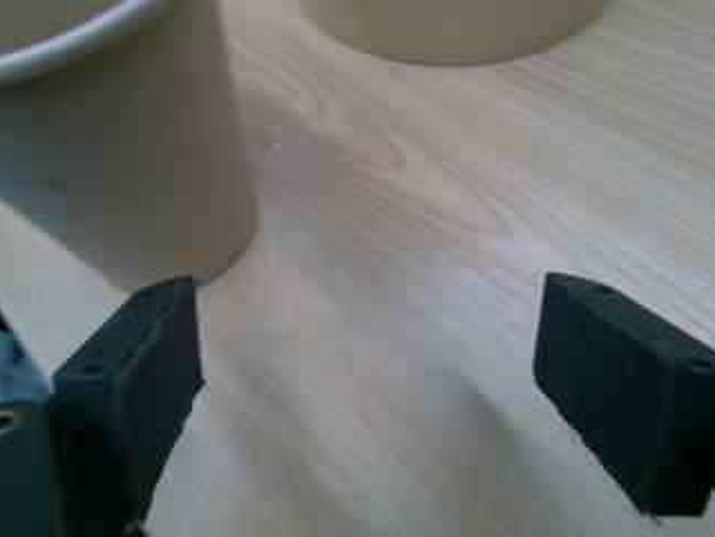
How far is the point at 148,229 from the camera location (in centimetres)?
10.6

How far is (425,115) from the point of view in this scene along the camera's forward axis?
0.167 meters

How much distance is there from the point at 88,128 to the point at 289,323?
0.071 meters

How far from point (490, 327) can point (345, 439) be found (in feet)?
0.154

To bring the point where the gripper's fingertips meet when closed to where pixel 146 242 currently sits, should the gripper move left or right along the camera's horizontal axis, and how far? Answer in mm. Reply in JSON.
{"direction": "left", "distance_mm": 51}

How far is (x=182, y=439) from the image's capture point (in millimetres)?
116

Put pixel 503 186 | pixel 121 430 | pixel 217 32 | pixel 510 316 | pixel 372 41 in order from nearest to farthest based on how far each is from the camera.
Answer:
pixel 121 430 → pixel 217 32 → pixel 510 316 → pixel 503 186 → pixel 372 41

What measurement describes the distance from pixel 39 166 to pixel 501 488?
0.113 metres

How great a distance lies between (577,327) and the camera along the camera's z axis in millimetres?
84

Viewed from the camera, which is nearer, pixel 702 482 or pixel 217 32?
pixel 702 482

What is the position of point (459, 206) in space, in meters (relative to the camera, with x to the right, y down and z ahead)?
(0.030, -0.018, 0.148)

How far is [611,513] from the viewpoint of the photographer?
10.7 cm

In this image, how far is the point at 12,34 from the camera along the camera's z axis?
0.110 metres

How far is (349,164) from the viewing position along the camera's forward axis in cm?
15.8

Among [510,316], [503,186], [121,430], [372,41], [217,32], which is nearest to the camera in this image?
[121,430]

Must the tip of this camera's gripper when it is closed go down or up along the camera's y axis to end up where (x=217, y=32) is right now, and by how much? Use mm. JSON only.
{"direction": "up", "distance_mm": 51}

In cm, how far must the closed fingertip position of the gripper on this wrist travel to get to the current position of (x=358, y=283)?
2.4

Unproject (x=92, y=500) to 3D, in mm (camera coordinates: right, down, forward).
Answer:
(-35, 31, 62)

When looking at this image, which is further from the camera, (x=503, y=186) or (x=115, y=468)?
(x=503, y=186)

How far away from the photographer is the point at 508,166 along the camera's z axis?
15.5 centimetres

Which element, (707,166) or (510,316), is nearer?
(510,316)

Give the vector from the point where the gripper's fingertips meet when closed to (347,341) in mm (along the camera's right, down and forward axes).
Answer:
(-4, 13, 15)

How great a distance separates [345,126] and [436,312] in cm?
7.4

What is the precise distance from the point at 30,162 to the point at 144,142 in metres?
0.019

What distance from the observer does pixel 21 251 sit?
145 mm

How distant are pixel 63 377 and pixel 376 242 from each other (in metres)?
0.096

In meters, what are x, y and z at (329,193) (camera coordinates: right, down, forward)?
(-0.009, -0.024, 0.152)
